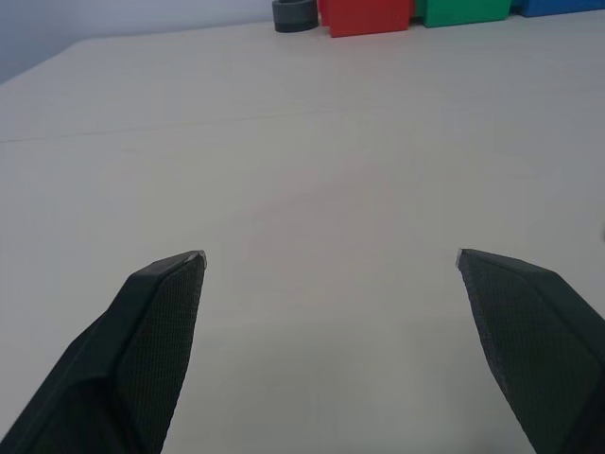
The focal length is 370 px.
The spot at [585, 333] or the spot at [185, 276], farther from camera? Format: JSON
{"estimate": "spot at [185, 276]"}
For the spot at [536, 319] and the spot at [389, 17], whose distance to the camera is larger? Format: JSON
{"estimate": "spot at [389, 17]"}
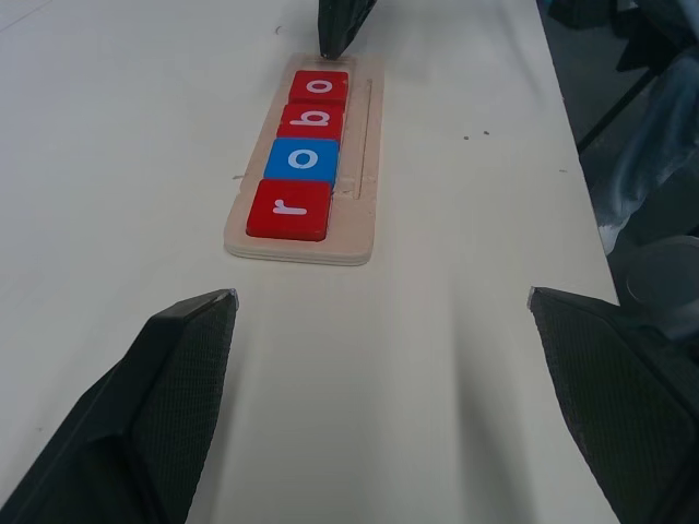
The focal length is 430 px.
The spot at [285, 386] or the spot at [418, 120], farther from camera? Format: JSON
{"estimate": "spot at [418, 120]"}
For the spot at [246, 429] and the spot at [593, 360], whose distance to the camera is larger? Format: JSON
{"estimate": "spot at [246, 429]"}
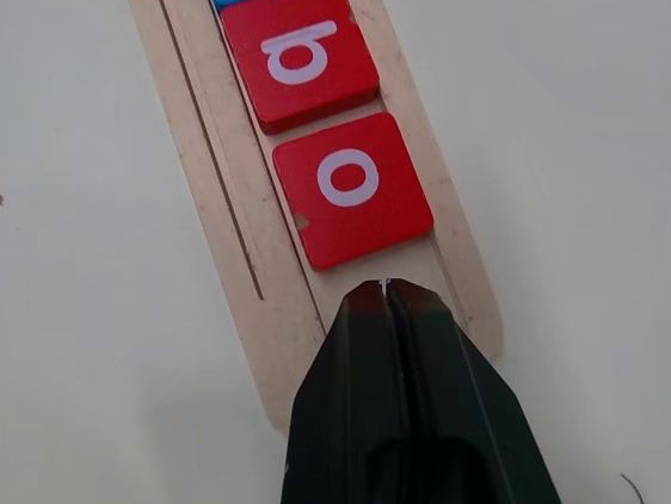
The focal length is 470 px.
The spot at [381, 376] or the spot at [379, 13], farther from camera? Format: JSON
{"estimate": "spot at [379, 13]"}
